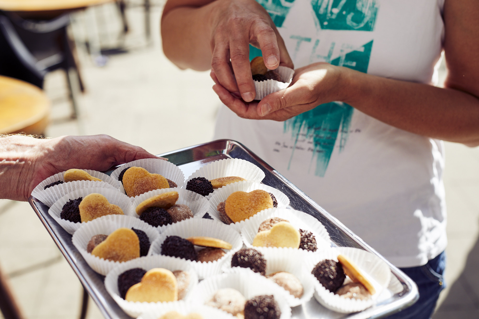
The image puts the spot at pixel (414, 99) at a depth of 25.4 in.
Comparing the heart-shaped cookie at (154, 287) with the spot at pixel (446, 120), the nearer to the camera is the heart-shaped cookie at (154, 287).
The depth of the dark chocolate ball at (249, 260) is 18.6 in.
Relative to the camera, the white paper cupcake liner at (283, 265) sits at a depth of 19.2 in.
As far as I can tell, the spot at pixel (407, 53) is 25.2 in from the camera.
The camera is separated from the spot at pixel (341, 112) by 26.9 in.
Straight-line distance, the dark chocolate ball at (249, 260) to the white paper cupcake liner at (283, 265): 1.4 in.
